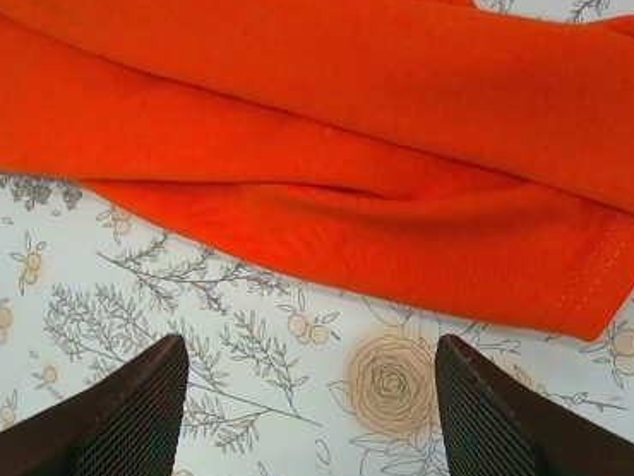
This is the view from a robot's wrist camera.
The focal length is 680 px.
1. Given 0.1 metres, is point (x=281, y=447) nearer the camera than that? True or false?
False.
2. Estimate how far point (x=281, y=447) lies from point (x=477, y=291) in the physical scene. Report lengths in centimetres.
11.0 centimetres.
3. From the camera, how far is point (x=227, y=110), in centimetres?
28.1 centimetres.
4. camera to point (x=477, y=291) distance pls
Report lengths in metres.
0.249 metres.
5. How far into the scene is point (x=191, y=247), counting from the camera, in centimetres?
30.8 centimetres.
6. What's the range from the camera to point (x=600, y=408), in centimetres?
24.1 centimetres.
